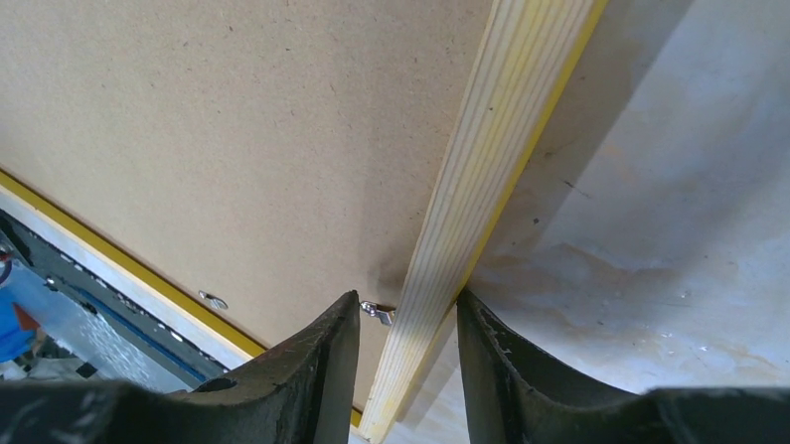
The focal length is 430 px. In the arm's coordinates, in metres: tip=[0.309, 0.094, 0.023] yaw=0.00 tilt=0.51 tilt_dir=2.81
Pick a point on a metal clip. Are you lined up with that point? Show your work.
Metal clip: at (378, 310)
Going straight down, the gripper lands at: (409, 300)
Error right in the image ≈ -0.019 m
Error up in the image ≈ -0.024 m
Image right, in the arm's axes = (cos(yaw), sin(yaw)) = (cos(0.00), sin(0.00)) = (1.000, 0.000)
Image up, in the arm's axes = (-sin(yaw), cos(yaw)) = (0.000, 1.000)
Move = error right * image right + error up * image up = -0.019 * (1.000, 0.000) + (-0.024) * (0.000, 1.000) = (-0.019, -0.024) m
Goal = tip + move = (0.309, 0.094) + (-0.019, -0.024) = (0.290, 0.070) m
Distance to move = sqrt((-0.019)^2 + (-0.024)^2) = 0.031 m
Lined up (within 0.02 m)? 0.031 >= 0.02, so no
